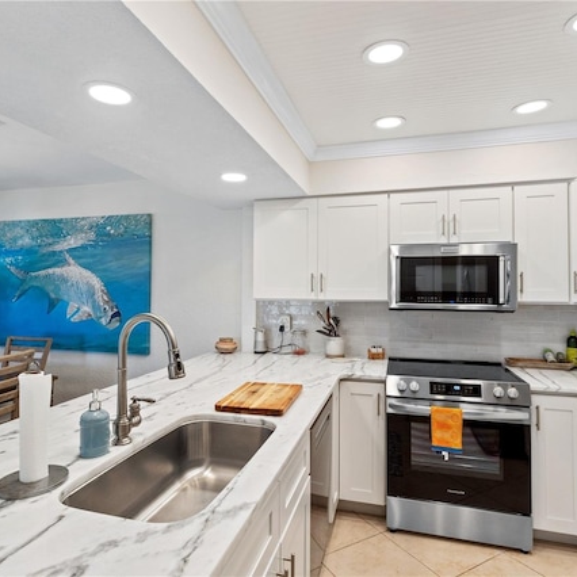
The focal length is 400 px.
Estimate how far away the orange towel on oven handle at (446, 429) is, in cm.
225.8
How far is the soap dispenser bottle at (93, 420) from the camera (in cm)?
122.7
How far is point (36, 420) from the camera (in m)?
1.043
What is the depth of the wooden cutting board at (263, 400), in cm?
181.6
